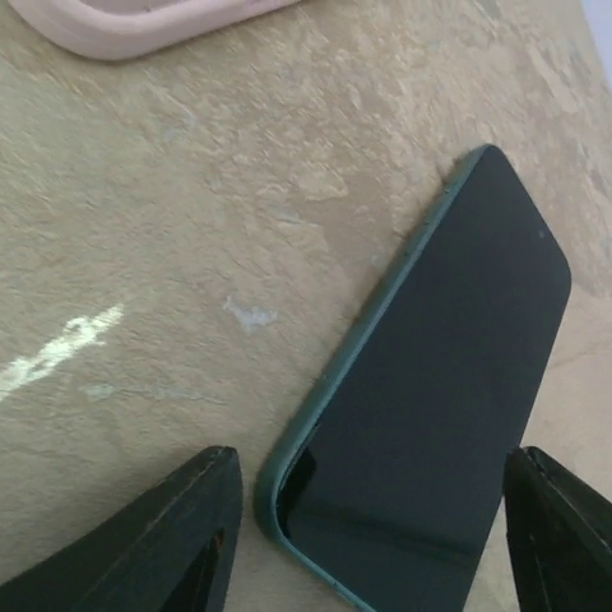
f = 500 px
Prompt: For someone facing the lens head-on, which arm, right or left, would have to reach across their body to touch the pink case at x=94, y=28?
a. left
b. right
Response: a. left

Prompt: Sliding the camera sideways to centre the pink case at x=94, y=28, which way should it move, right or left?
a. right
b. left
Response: b. left

